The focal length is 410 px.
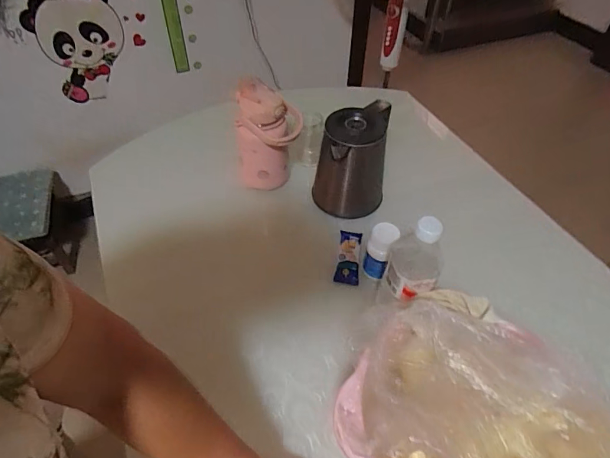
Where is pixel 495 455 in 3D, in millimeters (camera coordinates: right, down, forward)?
(184, 219, 408)

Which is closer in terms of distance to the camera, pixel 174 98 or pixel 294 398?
pixel 294 398

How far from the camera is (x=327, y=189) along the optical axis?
2.683ft

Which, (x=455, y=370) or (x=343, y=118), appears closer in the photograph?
(x=455, y=370)

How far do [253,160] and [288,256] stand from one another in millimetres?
240

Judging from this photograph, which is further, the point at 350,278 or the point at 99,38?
the point at 99,38

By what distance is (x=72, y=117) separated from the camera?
4.958ft

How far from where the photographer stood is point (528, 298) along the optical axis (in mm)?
782

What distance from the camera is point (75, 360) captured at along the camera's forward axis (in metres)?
0.345

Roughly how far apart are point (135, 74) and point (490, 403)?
1527mm

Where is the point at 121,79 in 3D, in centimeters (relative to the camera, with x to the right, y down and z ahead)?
(-67.3, -54.5, 148.7)

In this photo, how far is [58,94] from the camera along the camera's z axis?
4.752 ft

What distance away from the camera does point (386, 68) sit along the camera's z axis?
1648mm

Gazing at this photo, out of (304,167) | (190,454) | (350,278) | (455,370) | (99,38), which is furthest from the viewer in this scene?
(99,38)

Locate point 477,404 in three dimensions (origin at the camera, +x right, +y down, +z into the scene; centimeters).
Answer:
(17.7, 18.1, 43.2)

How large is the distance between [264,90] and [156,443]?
602 mm

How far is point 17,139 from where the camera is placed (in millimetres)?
1511

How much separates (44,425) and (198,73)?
5.123 ft

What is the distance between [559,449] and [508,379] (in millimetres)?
89

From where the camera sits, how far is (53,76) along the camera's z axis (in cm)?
139.9

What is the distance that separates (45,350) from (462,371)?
390mm

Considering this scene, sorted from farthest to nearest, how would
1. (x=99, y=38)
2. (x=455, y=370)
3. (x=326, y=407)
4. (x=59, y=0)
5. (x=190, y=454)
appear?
(x=99, y=38) > (x=59, y=0) > (x=326, y=407) > (x=455, y=370) > (x=190, y=454)

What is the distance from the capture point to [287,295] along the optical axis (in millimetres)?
928
